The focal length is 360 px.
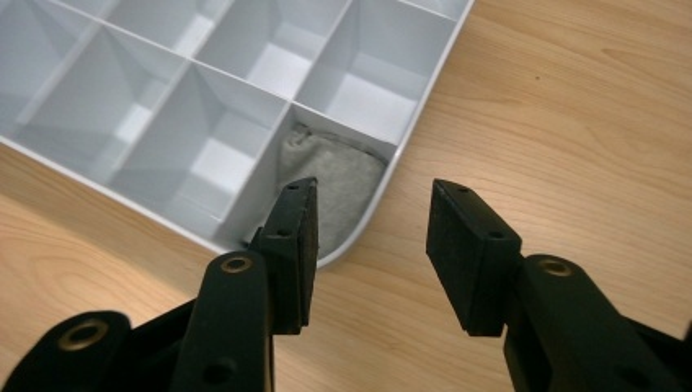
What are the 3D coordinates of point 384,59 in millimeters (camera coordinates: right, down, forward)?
(27, -93, 241)

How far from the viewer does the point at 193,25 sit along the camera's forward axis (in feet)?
0.86

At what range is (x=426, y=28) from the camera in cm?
20.0

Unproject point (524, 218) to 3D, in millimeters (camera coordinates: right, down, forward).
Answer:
(108, 14, 213)

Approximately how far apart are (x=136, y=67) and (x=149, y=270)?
0.13 meters

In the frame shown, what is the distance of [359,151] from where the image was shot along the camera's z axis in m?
0.20

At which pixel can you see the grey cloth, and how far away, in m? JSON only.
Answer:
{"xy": [340, 175], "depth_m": 0.199}

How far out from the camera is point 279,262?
73 millimetres

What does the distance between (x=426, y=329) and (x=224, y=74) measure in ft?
0.59

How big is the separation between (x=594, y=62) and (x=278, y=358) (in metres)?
0.28

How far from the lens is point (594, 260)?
0.20 meters

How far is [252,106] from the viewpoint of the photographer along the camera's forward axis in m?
0.21

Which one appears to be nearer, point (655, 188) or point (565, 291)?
point (565, 291)

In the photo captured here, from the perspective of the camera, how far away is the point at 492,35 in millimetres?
250

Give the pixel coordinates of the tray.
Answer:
[423, 98]

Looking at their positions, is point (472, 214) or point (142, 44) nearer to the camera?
point (472, 214)

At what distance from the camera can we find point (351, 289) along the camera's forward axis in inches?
8.14

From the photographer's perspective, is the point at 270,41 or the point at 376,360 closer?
the point at 376,360

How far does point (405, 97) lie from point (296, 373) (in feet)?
0.60
